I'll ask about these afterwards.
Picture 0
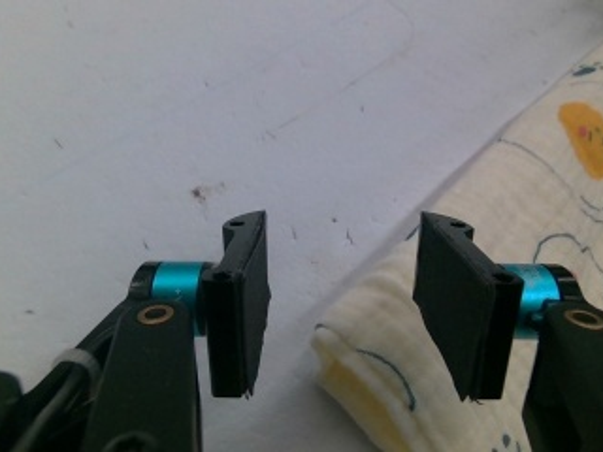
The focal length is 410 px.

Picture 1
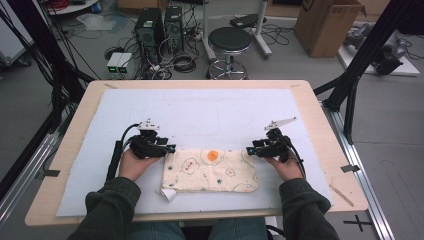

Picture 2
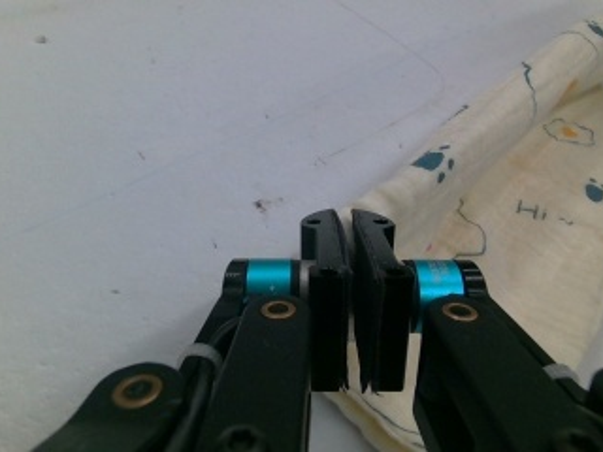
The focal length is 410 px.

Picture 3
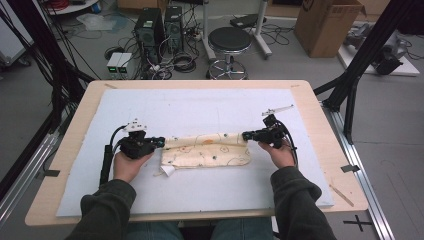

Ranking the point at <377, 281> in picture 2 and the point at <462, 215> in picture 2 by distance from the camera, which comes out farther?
point at <462, 215> in picture 2

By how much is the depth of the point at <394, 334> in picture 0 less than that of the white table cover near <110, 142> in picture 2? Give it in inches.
3.2

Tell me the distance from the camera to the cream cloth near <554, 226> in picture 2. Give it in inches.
7.6

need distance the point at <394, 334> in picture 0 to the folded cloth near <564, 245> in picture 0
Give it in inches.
3.8

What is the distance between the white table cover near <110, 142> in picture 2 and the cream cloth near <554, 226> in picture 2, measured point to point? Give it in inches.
8.3

